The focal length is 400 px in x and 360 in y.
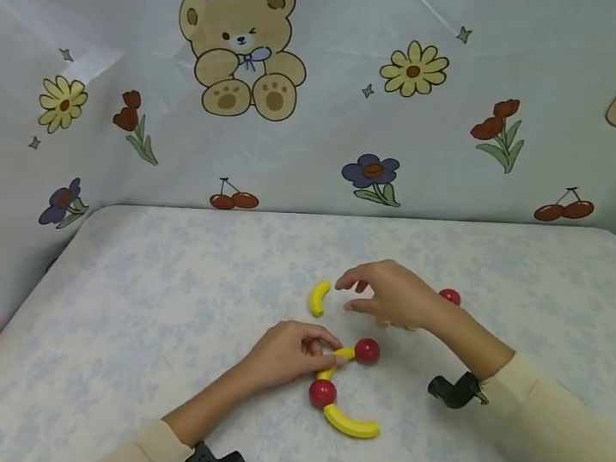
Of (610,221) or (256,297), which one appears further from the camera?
(610,221)

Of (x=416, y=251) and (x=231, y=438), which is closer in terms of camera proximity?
(x=231, y=438)

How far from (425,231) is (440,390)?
1.110ft

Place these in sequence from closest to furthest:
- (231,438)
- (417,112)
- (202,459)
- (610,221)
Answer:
(202,459)
(231,438)
(417,112)
(610,221)

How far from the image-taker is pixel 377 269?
19.63 inches

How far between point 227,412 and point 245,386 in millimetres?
41

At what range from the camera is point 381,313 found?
1.574ft

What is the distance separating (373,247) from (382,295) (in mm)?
259

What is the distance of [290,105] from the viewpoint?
2.045ft

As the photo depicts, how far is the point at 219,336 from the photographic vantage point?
0.594m

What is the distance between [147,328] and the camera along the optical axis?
1.960 ft

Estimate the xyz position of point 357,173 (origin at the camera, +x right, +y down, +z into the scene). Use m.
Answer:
(0.087, -0.112, 0.708)

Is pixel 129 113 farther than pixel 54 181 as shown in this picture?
Yes

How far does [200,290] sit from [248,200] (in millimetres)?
218

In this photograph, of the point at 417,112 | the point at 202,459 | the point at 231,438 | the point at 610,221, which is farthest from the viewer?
the point at 610,221

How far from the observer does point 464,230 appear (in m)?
0.734

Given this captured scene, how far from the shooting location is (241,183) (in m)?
0.749

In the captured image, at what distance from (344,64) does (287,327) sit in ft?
1.344

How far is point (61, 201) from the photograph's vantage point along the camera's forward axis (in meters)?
0.650

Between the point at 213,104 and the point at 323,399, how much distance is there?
49.1cm

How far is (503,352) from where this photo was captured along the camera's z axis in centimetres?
41.4

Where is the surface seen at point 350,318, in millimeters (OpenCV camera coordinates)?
(63, 144, 614)

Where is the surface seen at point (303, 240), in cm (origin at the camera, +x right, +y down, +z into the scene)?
(-0.7, 1.8, 74.0)
